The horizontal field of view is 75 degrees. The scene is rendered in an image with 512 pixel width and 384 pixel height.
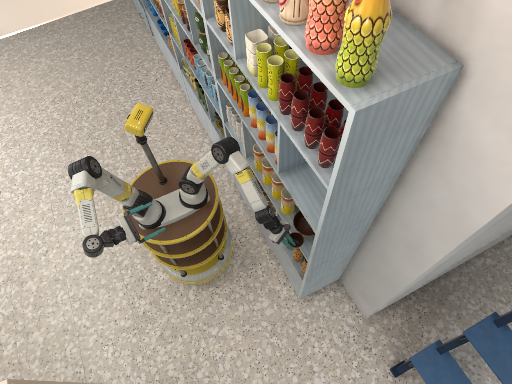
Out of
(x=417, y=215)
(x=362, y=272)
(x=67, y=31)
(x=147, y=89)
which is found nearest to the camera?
(x=417, y=215)

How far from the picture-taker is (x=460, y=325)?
7.918 feet

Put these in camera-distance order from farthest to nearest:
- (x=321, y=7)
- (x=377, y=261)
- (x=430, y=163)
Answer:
(x=377, y=261), (x=430, y=163), (x=321, y=7)

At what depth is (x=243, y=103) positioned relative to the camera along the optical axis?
1.82m

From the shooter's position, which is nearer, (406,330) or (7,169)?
(406,330)

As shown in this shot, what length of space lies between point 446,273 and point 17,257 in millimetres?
3515

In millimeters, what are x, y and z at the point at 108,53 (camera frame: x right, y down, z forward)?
(-1852, -1739, 4196)

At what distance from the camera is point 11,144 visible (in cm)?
348.5

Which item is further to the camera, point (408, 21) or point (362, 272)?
point (362, 272)

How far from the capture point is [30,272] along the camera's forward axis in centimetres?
275.7

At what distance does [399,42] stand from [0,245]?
11.087 ft

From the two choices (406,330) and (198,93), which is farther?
(198,93)

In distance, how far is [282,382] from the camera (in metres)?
2.28

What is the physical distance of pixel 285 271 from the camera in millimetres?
2620

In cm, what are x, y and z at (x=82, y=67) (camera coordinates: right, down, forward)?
(-211.7, -151.9, 407.7)

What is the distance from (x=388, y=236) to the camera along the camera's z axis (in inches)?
65.55

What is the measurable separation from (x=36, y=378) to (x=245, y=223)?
187.0 centimetres

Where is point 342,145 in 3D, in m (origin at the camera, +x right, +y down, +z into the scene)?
(0.251, -0.135, 0.969)

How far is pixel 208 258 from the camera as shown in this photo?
90.23 inches

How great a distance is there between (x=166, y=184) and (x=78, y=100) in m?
2.45

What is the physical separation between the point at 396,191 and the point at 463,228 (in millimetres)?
327

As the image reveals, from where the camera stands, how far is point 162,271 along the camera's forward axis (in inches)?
106.84

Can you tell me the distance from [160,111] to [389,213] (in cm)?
283.2
